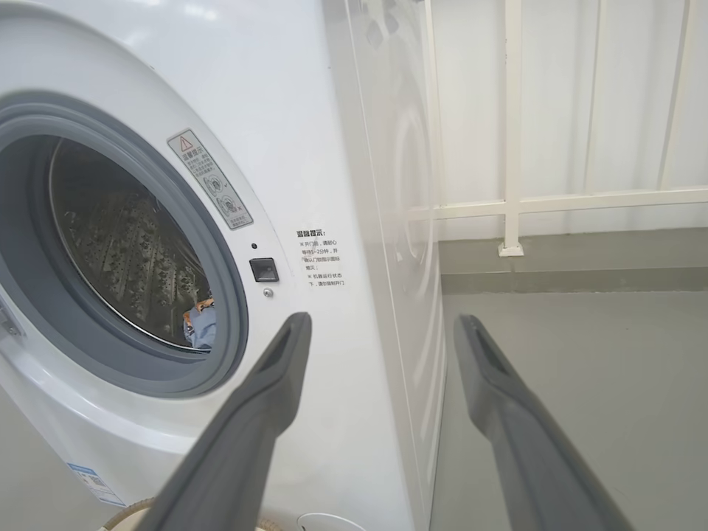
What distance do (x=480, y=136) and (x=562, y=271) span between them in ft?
1.524

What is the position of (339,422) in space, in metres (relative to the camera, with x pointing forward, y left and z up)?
(0.343, 0.015, -0.154)

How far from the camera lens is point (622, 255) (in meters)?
1.005

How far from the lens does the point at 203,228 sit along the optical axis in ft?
1.014

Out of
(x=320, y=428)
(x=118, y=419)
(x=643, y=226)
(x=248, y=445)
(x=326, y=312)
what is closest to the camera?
(x=248, y=445)

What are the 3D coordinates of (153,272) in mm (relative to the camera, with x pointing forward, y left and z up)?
(702, 382, -14)

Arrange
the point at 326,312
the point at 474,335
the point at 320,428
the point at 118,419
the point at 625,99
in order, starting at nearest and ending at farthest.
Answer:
the point at 474,335 → the point at 326,312 → the point at 320,428 → the point at 118,419 → the point at 625,99

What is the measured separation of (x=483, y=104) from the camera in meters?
1.068

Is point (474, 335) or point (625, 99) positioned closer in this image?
point (474, 335)

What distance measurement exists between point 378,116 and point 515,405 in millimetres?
268

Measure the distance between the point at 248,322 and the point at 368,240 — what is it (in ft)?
0.511

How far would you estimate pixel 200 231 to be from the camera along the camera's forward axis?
0.310 meters

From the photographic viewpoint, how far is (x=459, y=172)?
3.825ft

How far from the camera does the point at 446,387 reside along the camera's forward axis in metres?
0.764

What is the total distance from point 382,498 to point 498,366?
37.7 cm

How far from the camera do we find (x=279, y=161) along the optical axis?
247 mm

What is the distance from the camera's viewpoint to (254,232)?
29.9cm

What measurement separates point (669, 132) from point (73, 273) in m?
1.306

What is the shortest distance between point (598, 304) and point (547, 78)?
2.073 feet

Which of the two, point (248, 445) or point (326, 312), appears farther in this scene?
point (326, 312)

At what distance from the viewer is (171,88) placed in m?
0.250

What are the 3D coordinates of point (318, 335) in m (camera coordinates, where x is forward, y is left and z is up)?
(0.303, 0.031, -0.060)

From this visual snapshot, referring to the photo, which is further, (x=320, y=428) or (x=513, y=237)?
(x=513, y=237)
